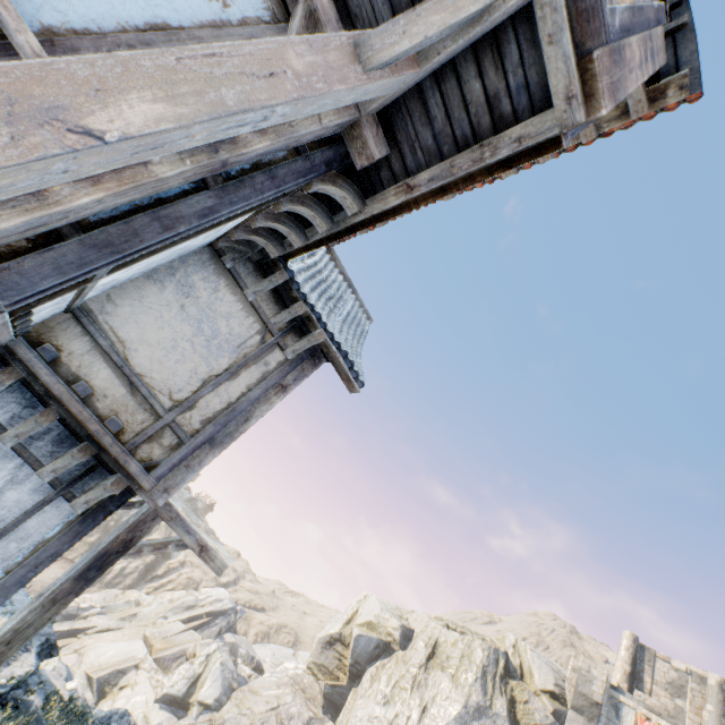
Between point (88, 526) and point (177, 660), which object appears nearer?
point (88, 526)

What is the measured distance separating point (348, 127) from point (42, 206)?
2.29 metres

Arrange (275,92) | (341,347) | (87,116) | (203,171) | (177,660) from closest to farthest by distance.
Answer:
(87,116), (275,92), (203,171), (341,347), (177,660)

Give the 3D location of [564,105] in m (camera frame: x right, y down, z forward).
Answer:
(1.25, -1.59, 2.24)

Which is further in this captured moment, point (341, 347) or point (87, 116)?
point (341, 347)

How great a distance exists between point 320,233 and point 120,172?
2.55m

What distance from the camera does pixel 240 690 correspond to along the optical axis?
28344 mm

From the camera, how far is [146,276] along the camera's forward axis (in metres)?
4.32

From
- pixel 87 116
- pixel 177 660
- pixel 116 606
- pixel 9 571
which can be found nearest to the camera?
pixel 87 116

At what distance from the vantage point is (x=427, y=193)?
10.4ft

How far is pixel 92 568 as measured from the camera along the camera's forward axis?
13.9 ft

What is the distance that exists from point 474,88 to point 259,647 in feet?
169

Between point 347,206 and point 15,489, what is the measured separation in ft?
15.1

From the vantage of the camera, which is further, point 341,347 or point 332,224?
point 341,347

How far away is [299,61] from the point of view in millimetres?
1774

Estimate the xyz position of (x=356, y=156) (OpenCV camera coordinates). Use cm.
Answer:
(-5, -176, 311)

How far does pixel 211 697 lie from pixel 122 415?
1325 inches

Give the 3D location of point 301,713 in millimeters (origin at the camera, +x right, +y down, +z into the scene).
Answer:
(-4527, 26190, 27078)

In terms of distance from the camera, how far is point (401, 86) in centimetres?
257

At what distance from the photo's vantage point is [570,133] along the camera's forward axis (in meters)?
2.49

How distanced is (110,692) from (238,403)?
1365 inches

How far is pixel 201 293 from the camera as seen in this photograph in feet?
15.5

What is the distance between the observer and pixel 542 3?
2.05m
